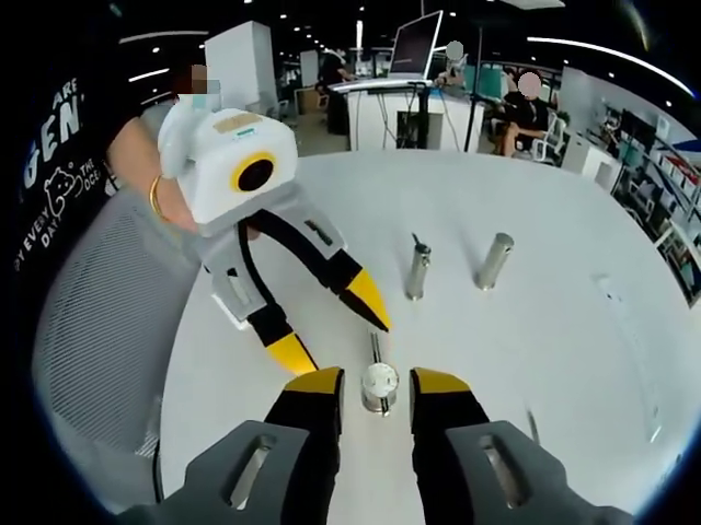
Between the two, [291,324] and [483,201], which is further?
[483,201]

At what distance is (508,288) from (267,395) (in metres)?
0.266

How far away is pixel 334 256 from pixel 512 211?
330 mm

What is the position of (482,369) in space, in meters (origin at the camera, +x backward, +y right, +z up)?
(-0.170, 0.101, -0.090)

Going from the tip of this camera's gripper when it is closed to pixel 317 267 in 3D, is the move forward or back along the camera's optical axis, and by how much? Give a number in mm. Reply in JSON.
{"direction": "forward", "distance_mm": 31}

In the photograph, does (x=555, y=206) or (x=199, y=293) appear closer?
(x=199, y=293)

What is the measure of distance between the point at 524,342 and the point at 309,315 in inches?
8.43

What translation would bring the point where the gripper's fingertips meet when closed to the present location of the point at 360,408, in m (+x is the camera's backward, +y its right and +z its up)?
(-0.030, -0.008, -0.048)

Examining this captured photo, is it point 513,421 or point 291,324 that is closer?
point 513,421

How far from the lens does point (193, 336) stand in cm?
19.1

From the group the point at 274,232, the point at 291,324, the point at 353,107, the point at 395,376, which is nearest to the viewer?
the point at 395,376

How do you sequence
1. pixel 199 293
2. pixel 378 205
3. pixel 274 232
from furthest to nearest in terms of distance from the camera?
1. pixel 378 205
2. pixel 199 293
3. pixel 274 232

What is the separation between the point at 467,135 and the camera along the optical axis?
1499 mm

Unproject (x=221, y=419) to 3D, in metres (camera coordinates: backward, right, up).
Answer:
(-0.138, -0.125, -0.133)

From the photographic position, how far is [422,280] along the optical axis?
0.202 meters

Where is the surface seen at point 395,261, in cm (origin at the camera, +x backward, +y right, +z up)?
(-25.8, 3.4, 0.5)

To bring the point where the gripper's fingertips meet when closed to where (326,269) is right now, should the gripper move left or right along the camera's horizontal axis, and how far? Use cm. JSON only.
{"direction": "left", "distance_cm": 3.1}

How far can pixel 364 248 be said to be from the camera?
10.76 inches

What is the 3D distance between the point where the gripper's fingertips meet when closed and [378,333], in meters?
0.076

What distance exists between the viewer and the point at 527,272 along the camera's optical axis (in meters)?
0.240

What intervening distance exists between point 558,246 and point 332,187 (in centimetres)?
39.0

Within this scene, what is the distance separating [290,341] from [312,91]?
4816 millimetres

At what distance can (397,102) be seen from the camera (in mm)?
1511

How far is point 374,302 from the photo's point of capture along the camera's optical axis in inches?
6.48

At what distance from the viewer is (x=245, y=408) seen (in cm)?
14.9

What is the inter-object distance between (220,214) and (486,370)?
0.231 m

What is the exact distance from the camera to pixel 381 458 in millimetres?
126
